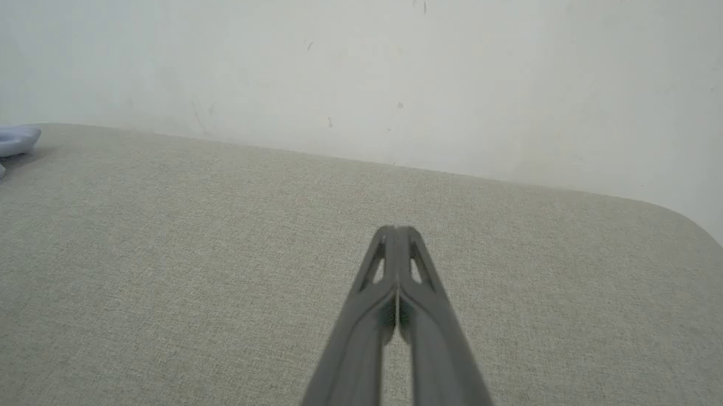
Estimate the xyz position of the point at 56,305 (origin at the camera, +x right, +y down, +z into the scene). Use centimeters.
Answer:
(-22.9, 7.8, 28.7)

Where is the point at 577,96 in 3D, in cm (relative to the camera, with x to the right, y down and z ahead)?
(33.5, -16.6, 52.8)

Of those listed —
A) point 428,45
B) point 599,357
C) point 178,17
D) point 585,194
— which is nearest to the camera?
point 599,357

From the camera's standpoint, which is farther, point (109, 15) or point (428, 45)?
point (109, 15)

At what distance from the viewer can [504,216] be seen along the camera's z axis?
392mm

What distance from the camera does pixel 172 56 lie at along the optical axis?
0.681 m

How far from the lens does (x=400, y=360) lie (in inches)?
9.13

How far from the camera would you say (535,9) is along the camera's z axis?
488mm

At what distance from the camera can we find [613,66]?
49.3 centimetres

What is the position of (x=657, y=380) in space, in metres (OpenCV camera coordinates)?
(0.212, 0.128, 0.226)

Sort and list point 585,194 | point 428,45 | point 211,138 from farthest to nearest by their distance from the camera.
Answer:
point 211,138
point 428,45
point 585,194

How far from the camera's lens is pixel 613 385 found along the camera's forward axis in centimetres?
22.5

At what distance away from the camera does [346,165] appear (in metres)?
0.510

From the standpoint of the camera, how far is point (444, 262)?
322 millimetres

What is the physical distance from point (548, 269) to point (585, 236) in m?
0.087

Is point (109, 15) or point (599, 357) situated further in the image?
point (109, 15)

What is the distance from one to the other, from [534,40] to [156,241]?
0.540 metres

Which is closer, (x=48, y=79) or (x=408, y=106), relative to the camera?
(x=408, y=106)

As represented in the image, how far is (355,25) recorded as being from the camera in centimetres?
56.6

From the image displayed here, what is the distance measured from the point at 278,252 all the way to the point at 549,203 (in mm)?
325

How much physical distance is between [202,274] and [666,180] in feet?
2.287

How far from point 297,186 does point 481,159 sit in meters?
0.345

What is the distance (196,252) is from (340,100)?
1.290 feet
